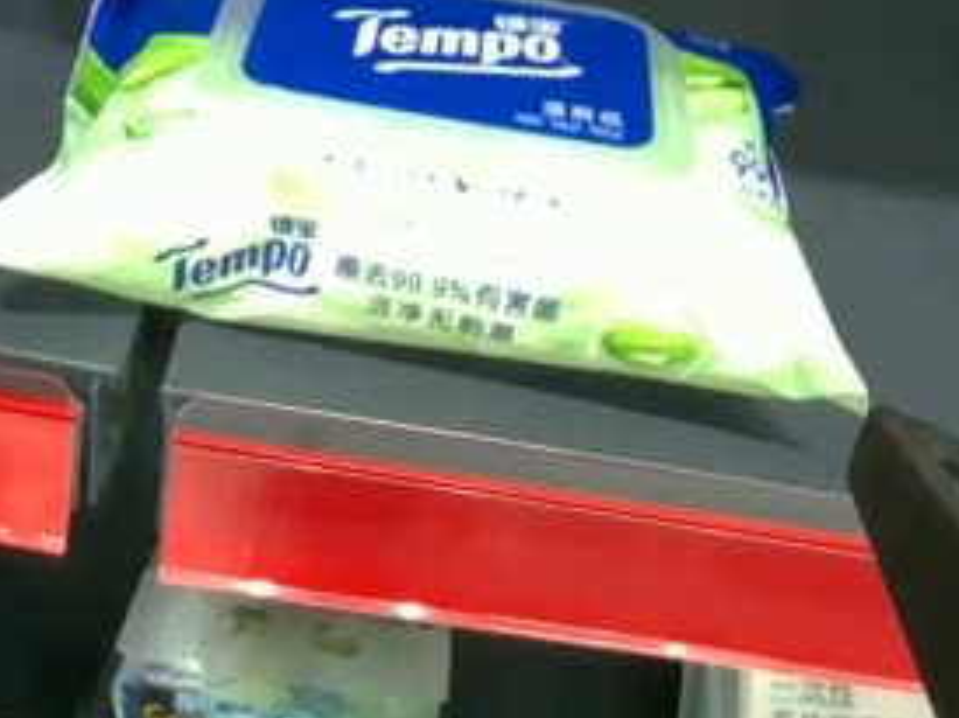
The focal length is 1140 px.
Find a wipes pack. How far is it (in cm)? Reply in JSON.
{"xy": [407, 155], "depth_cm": 25.2}
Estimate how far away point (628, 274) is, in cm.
25.2
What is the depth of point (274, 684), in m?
0.461
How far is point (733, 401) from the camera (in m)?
0.288
